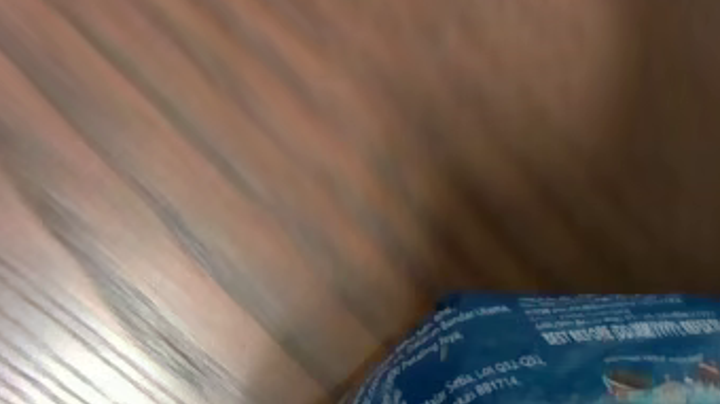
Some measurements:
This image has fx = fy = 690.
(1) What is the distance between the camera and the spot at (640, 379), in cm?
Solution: ~8.7 cm
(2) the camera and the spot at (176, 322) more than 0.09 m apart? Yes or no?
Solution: yes
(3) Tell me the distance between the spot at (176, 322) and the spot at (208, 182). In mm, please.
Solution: ~29 mm
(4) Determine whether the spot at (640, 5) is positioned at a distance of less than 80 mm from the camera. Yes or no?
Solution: no
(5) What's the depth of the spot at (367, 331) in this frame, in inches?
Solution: ~5.7 in
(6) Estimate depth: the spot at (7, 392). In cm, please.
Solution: ~14.5 cm
